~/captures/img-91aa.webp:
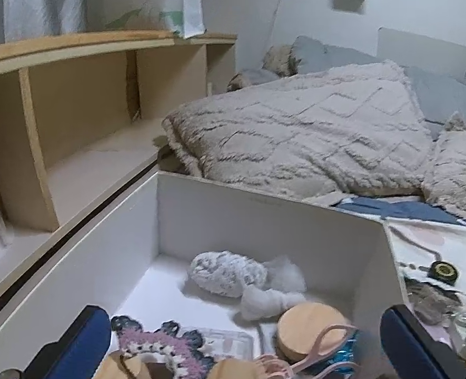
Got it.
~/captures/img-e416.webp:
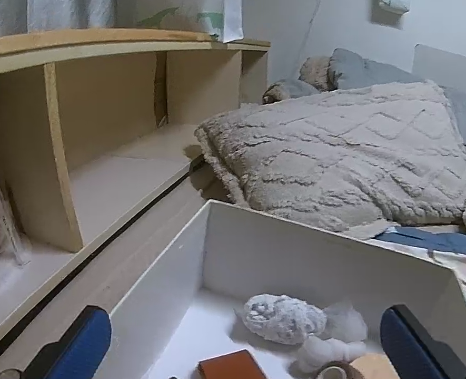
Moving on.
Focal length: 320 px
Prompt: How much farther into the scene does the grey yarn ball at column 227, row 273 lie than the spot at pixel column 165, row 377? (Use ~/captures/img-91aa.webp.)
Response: 12.2 cm

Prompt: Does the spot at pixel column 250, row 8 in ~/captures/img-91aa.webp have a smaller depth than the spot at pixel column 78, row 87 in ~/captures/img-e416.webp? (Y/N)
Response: N

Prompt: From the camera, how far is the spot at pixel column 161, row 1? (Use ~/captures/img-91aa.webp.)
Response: 67.2 cm

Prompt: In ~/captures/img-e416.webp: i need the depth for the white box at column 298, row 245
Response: 30.2 cm

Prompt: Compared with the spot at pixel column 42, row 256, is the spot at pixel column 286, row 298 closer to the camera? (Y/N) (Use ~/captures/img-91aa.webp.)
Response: Y

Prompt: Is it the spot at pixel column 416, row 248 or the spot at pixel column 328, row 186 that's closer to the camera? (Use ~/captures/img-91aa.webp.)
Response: the spot at pixel column 416, row 248

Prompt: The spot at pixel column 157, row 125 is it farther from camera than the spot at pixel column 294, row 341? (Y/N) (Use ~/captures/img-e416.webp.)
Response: Y

